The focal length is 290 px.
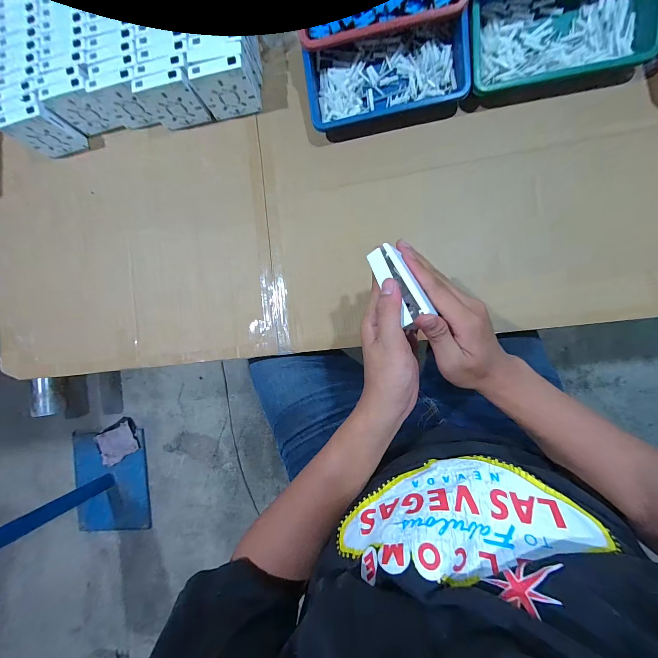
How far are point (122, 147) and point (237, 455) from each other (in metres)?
1.120

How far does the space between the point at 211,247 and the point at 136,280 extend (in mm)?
157

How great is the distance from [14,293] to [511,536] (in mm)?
888

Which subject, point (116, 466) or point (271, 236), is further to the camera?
point (116, 466)

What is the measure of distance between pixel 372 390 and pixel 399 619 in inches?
6.41

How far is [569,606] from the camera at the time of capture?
0.606 feet

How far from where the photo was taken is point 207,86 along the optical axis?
0.464 m

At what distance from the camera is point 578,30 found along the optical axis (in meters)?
0.414

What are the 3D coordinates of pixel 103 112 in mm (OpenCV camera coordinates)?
(-407, -390, 525)

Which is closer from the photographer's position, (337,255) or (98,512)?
(337,255)

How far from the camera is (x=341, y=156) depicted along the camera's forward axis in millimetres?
508

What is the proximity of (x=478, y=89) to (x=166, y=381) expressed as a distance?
54.95 inches

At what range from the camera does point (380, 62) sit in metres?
0.460

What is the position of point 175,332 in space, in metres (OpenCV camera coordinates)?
(-0.276, 0.006, 0.522)

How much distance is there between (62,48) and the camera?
1.590 ft

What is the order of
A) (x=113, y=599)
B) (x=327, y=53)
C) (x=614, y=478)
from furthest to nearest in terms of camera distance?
1. (x=113, y=599)
2. (x=327, y=53)
3. (x=614, y=478)

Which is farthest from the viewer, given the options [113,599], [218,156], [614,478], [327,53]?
[113,599]

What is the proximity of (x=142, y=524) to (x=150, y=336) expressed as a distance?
4.116 ft

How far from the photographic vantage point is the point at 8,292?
587 mm

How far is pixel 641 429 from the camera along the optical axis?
41.46 inches

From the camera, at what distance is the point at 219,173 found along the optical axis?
0.530m

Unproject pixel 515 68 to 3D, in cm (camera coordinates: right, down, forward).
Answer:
(27.2, -38.2, 43.0)

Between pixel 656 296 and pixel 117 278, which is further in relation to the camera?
pixel 117 278
